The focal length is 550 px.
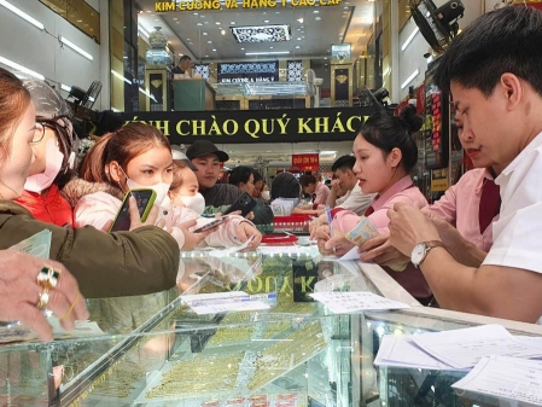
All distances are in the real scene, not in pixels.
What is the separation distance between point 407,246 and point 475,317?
0.51 m

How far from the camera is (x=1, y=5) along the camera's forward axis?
23.8 feet

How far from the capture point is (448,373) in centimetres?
84

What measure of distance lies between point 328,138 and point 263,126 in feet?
3.13

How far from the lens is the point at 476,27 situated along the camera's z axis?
4.78 ft

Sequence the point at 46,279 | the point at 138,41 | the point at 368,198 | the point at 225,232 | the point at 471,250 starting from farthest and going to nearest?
the point at 138,41, the point at 368,198, the point at 225,232, the point at 471,250, the point at 46,279

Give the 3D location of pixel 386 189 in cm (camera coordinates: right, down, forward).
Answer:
(59, -7, 278)

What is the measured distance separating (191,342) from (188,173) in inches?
105

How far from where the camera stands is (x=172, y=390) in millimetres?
1122

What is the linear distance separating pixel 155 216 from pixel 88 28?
9.57 meters

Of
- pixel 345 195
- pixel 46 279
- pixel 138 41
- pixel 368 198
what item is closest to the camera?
pixel 46 279

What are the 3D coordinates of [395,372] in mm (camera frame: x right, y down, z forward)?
(200, 272, 883)

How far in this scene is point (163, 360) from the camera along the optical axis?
115 centimetres

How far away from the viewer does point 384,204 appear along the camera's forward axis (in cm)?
264

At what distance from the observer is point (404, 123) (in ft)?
9.25

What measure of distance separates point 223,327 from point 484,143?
0.88 m

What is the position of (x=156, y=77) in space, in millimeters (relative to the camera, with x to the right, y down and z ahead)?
(-2322, -2543, 11117)

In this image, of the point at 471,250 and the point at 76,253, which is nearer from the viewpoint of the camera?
the point at 76,253

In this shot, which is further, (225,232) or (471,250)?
(225,232)

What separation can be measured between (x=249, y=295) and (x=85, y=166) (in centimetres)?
142

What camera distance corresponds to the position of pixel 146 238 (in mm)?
1369

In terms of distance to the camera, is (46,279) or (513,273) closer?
(46,279)

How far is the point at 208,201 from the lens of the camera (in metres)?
5.01
